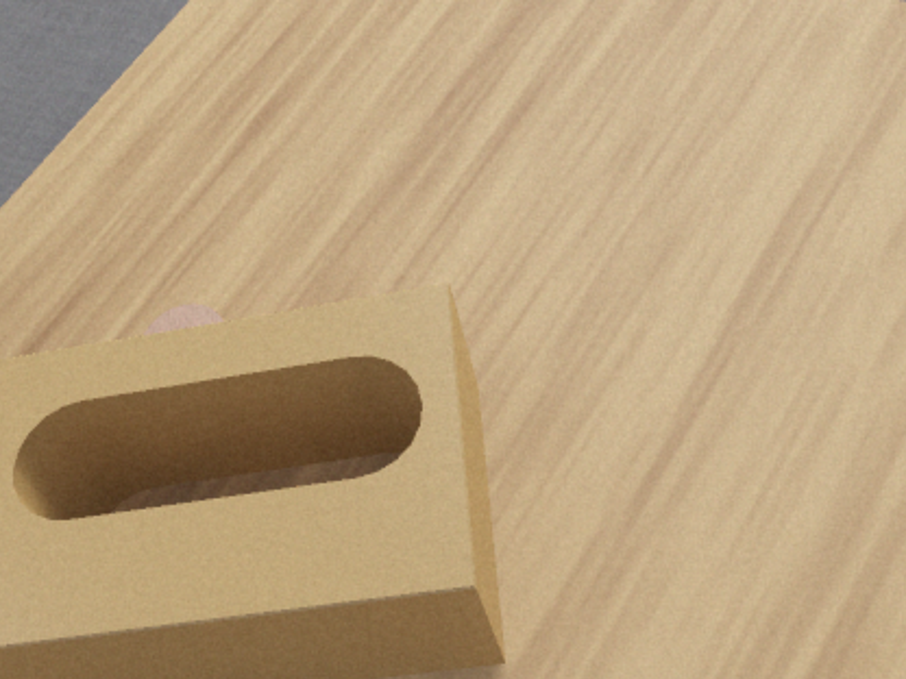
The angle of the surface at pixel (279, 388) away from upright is 0 deg.
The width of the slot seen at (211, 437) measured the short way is 1.2 inches.
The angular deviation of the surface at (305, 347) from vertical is 90 deg.
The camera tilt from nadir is 36 deg.
